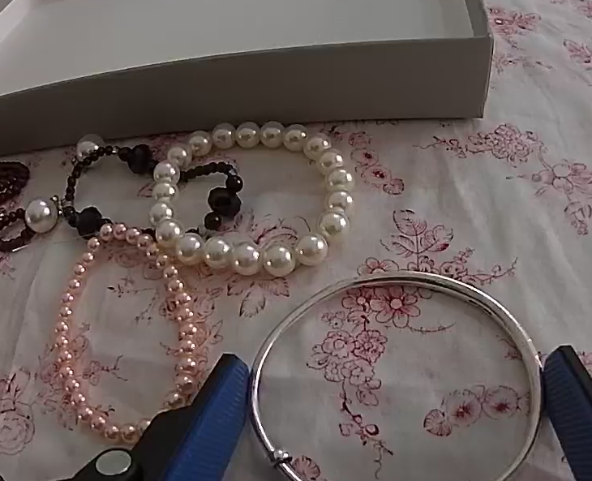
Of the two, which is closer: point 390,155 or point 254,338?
point 254,338

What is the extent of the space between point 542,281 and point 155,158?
14.5cm

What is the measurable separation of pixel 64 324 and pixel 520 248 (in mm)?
142

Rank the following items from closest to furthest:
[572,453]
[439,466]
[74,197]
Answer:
1. [572,453]
2. [439,466]
3. [74,197]

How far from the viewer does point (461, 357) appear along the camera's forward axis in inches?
4.72

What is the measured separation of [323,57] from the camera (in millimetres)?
157

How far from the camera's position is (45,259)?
0.550ft

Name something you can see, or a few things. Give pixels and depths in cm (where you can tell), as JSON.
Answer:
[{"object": "white pearl bracelet", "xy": [254, 199]}, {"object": "black bead bracelet", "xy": [140, 183]}, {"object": "empty grey tray", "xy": [205, 86], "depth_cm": 17.1}, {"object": "pink pearl bracelet", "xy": [124, 337]}, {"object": "thin silver bangle", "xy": [400, 402]}]

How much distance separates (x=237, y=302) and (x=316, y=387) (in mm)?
35

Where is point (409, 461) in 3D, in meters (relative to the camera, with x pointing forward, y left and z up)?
(0.107, -0.025, -0.052)

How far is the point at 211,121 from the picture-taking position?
0.607 feet

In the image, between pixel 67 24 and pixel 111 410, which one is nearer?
pixel 111 410

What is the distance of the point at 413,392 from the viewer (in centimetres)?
11.7

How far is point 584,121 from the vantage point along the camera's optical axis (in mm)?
163

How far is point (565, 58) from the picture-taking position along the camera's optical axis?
18.9cm

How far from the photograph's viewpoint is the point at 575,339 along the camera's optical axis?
0.12m

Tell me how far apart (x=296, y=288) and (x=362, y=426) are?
0.146 ft

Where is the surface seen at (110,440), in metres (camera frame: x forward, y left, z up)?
(0.123, 0.053, -0.053)
